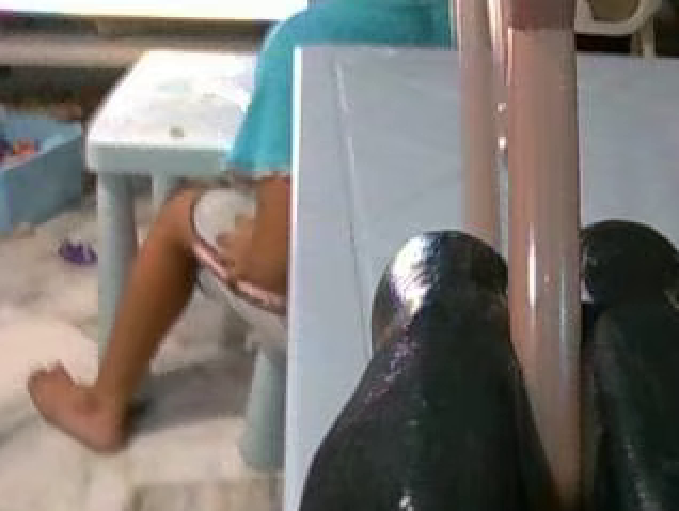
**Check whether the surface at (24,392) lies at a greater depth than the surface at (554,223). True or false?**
True.

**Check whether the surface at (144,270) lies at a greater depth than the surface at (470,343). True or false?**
True.

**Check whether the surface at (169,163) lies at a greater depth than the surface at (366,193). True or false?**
True.

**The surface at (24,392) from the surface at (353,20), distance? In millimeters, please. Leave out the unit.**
895

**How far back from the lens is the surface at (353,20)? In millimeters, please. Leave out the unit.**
895

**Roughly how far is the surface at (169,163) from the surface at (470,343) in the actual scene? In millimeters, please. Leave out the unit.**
1184

